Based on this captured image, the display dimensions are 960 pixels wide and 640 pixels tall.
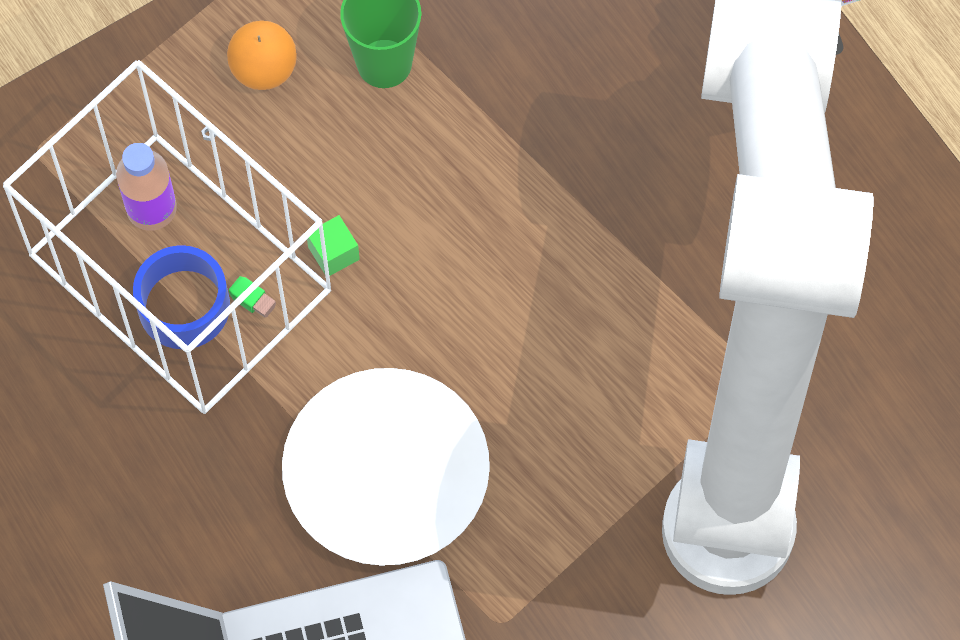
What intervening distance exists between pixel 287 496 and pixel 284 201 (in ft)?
0.933

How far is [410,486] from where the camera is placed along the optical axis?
2.853m

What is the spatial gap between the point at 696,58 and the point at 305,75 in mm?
402

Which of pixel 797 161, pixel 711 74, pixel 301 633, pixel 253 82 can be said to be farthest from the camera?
pixel 253 82

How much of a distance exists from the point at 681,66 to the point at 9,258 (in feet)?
2.330

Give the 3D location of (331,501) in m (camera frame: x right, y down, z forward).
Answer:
(-0.144, 0.176, 2.846)

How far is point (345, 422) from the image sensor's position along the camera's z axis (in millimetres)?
2875

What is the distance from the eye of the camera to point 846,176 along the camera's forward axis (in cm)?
297.6

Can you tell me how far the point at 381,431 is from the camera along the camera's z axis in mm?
2874

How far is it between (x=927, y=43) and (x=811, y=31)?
5.054 feet

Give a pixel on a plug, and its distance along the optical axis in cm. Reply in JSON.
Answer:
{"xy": [255, 299], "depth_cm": 290.9}

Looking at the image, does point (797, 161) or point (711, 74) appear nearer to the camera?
point (797, 161)

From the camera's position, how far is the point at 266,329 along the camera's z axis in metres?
2.917

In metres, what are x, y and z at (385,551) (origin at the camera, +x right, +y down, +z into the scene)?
(-0.090, 0.222, 2.818)

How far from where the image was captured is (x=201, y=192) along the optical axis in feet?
9.745

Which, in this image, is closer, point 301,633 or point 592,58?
point 301,633

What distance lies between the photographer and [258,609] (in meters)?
2.801

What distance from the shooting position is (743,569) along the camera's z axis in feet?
9.156
